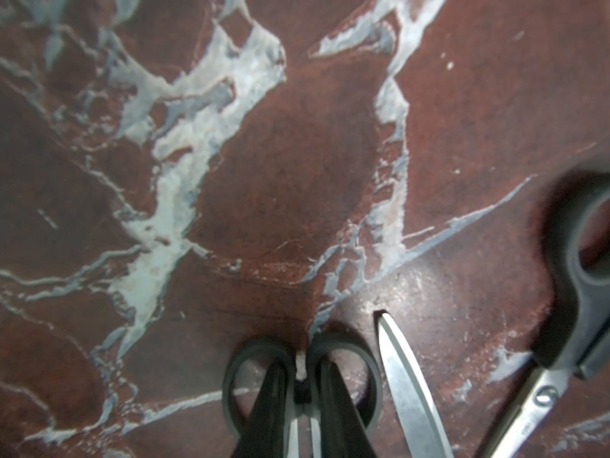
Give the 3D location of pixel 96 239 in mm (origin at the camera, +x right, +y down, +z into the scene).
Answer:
(-68, 3, 82)

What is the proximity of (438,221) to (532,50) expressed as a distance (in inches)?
2.06

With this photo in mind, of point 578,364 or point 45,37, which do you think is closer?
point 45,37

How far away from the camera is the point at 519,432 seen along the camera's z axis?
0.341 ft

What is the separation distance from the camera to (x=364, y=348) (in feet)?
0.31

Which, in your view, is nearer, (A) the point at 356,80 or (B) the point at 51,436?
(A) the point at 356,80

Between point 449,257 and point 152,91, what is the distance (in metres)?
0.11

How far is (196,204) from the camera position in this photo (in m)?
0.08

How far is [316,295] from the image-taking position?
9.1cm

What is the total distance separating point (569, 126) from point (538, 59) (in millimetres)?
22

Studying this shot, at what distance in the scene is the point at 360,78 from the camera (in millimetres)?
75

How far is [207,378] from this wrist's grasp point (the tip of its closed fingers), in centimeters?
3.6

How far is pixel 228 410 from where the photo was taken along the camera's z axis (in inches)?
3.83

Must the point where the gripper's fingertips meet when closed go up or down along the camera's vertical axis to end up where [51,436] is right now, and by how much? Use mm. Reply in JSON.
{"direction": "down", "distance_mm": 26}

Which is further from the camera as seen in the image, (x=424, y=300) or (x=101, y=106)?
(x=424, y=300)

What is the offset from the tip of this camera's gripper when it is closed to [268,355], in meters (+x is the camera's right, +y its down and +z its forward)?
(-0.012, -0.006, 0.000)

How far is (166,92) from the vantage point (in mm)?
73

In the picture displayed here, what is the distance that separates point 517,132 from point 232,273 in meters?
0.10

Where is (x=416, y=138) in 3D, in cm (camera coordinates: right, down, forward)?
(3.4, -2.6, 8.0)

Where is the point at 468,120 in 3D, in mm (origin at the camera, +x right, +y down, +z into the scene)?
(50, -31, 79)

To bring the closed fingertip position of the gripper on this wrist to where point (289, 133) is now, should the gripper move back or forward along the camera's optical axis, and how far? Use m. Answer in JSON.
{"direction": "back", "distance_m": 0.018}

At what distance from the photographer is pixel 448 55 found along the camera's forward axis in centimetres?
7.5

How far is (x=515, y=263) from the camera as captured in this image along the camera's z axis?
0.09 metres

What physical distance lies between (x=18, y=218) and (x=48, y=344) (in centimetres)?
4.3
